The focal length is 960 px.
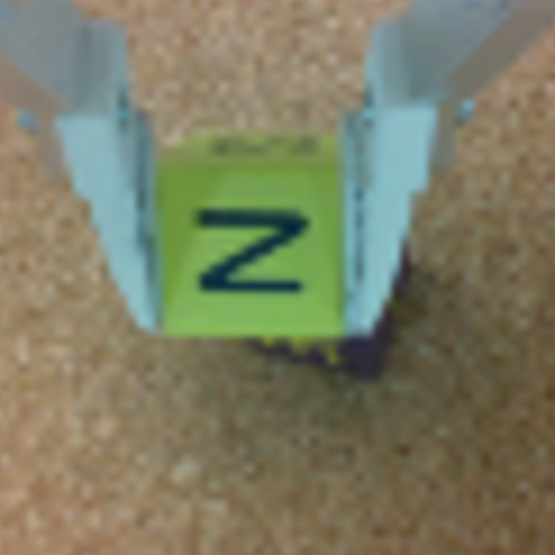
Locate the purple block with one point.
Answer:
(377,332)

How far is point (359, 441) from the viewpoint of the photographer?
0.776ft

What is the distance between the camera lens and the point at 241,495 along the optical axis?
0.237 metres

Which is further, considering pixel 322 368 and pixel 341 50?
pixel 341 50

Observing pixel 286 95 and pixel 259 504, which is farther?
pixel 286 95

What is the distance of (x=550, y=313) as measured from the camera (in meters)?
0.239

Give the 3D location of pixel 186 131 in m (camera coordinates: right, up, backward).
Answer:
(-0.027, 0.043, -0.281)

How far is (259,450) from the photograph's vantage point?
0.240 metres

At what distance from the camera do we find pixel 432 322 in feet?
0.801

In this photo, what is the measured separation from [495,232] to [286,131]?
0.067m

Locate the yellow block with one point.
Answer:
(250, 250)

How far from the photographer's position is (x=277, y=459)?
0.239 meters

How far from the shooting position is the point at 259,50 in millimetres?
288

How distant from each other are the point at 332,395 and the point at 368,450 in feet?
0.054

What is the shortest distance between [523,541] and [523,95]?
0.120 m

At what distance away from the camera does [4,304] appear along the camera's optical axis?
10.66 inches

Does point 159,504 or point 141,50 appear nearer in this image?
point 159,504

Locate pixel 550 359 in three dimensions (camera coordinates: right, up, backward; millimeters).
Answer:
(67, -20, -235)
